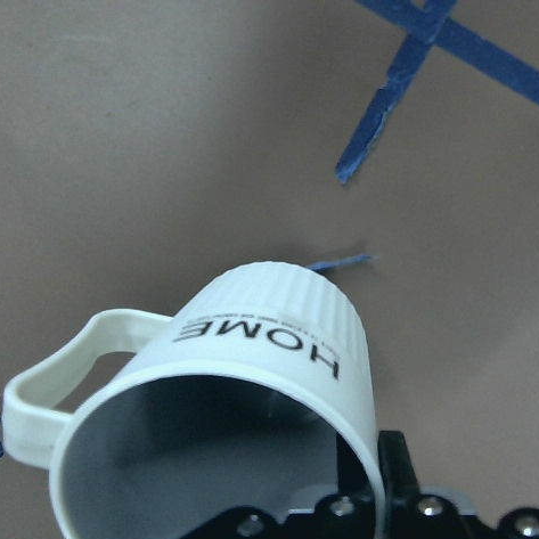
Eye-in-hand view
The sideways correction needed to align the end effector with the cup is 5 centimeters to the left.
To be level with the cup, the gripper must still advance 5 centimeters.
